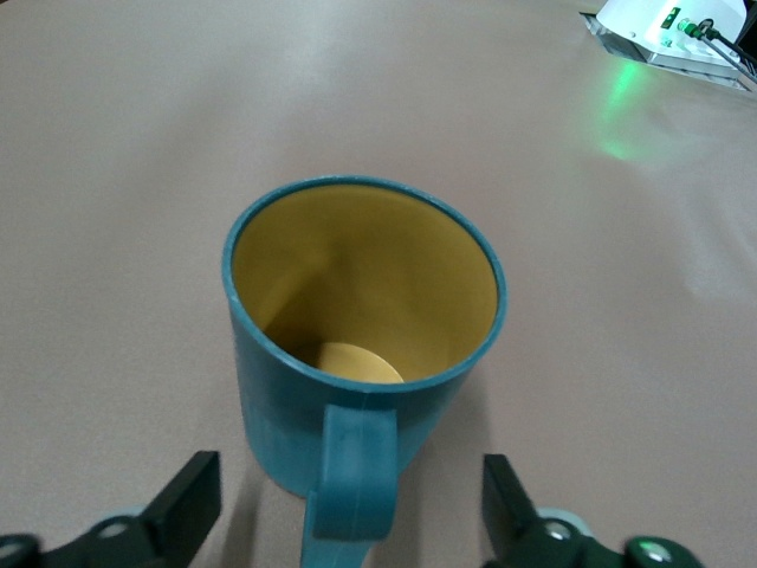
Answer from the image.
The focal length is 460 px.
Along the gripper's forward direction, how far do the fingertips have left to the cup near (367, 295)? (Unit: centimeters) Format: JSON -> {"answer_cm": 3.1}
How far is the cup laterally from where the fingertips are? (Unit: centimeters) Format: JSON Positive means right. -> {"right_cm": 0.4}
